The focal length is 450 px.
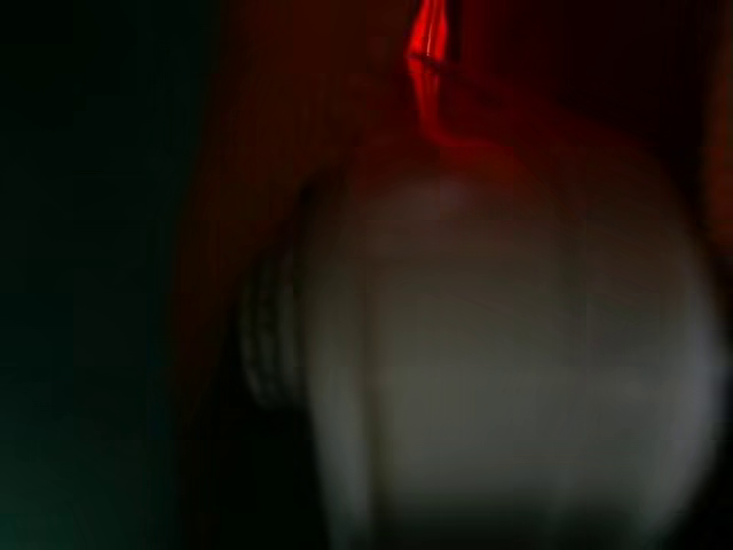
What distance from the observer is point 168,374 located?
6.3 centimetres

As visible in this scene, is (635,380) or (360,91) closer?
(635,380)

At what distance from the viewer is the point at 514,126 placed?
0.069m

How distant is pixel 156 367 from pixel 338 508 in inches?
1.27

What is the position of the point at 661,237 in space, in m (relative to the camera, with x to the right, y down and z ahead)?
(0.039, -0.005, 0.059)

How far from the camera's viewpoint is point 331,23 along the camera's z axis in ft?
0.228

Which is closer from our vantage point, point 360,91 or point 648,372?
point 648,372

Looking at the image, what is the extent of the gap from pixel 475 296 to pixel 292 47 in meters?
0.049

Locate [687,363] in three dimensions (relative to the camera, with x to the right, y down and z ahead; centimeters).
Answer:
(3.9, 1.0, 5.4)

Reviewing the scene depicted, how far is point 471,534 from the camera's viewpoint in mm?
60

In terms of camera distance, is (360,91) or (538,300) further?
(360,91)

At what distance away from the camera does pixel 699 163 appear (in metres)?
0.065

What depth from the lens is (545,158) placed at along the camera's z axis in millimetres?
64

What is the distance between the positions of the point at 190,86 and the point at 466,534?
0.254ft

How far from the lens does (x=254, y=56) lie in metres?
0.069

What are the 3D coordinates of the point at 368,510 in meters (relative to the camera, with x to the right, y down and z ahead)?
(0.000, 0.032, 0.062)

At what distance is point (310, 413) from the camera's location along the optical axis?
0.203 feet

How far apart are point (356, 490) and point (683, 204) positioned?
2.37 inches

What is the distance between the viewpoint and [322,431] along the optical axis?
0.206 feet

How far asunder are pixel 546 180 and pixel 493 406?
0.103 feet

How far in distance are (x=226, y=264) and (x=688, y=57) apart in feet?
0.240
